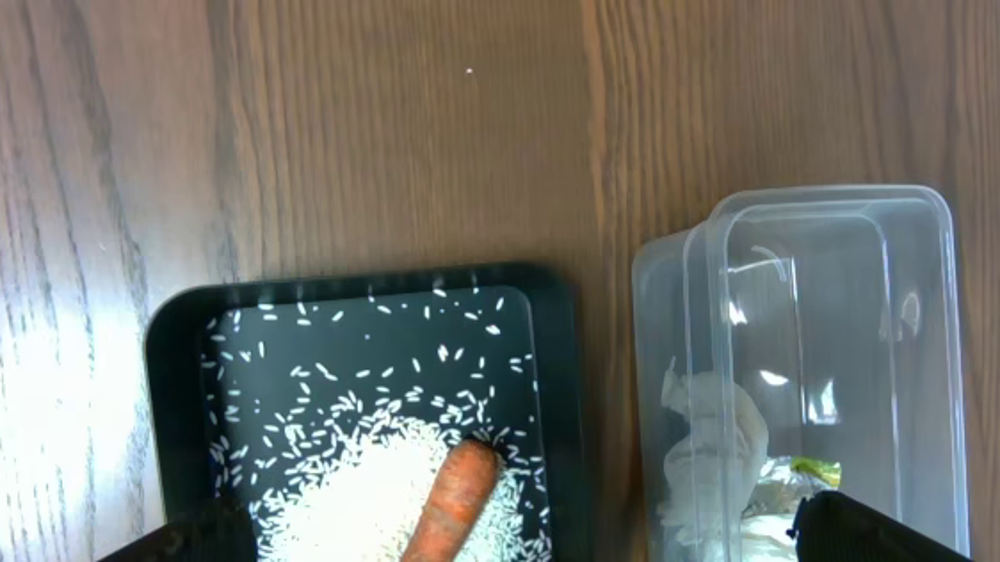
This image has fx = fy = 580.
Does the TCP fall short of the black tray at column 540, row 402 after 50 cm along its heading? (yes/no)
no
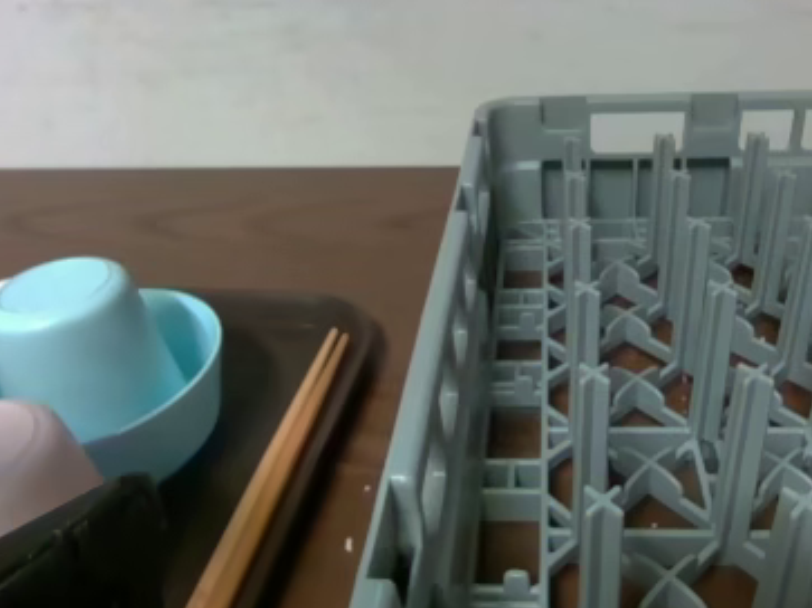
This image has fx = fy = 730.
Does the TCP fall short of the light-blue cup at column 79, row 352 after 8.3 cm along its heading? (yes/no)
yes
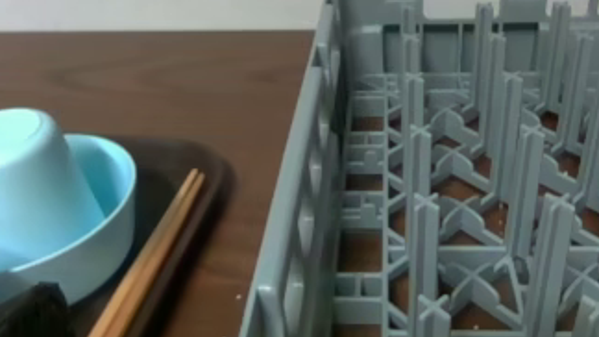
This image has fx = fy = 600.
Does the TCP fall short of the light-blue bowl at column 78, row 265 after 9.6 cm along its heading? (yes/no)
yes
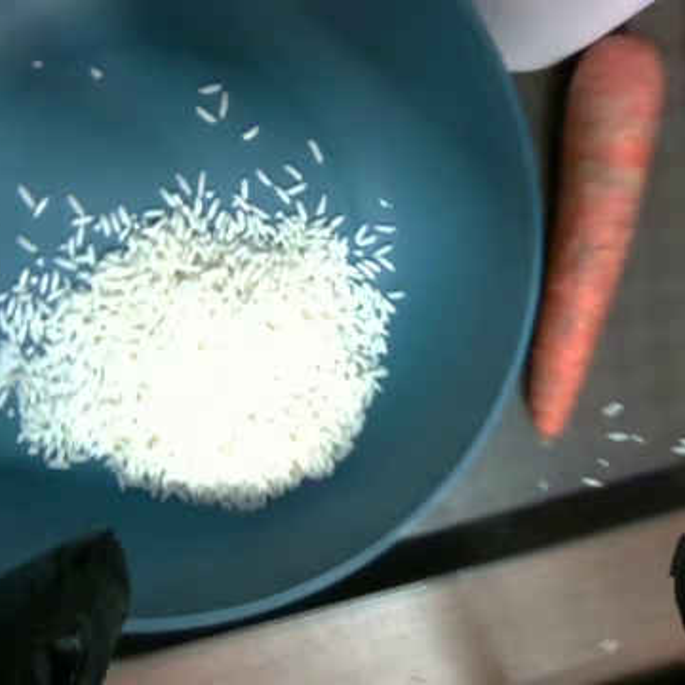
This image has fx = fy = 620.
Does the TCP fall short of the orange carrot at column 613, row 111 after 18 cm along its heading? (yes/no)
no
